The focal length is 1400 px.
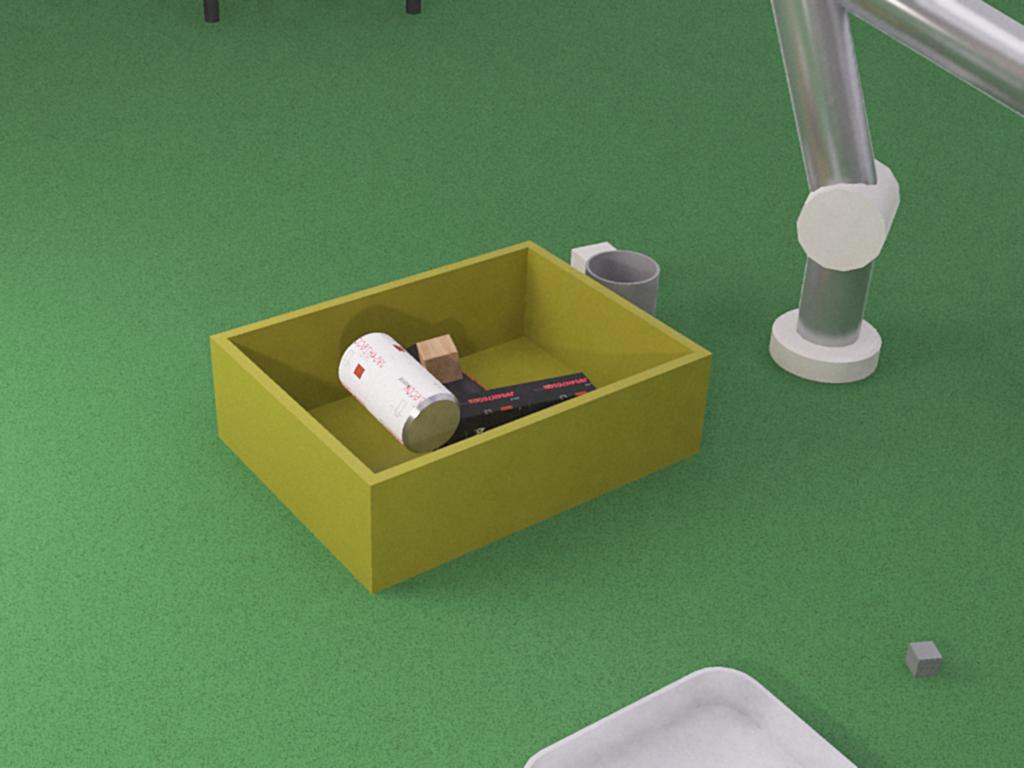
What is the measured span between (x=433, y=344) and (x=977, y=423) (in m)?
0.601

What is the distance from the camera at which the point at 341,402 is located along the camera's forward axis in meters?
1.505

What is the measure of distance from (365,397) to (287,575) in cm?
18.3

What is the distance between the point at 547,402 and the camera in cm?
137.2

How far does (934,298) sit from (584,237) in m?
0.460

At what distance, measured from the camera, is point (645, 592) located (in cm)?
126.4

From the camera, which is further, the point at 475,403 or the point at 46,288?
the point at 46,288

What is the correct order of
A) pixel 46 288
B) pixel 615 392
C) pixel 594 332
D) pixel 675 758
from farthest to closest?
pixel 46 288 > pixel 594 332 > pixel 615 392 > pixel 675 758

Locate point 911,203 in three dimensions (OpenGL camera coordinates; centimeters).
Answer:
(57.6, 26.0, -201.4)

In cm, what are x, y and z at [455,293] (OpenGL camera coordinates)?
(-6.2, 10.0, -154.3)

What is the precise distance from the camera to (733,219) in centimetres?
194.4

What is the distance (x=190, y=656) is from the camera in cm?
117.2

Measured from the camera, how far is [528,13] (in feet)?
8.871

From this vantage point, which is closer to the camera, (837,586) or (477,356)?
(837,586)

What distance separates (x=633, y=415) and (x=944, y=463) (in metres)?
0.351

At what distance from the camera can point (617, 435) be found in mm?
1359

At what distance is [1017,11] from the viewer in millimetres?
2841
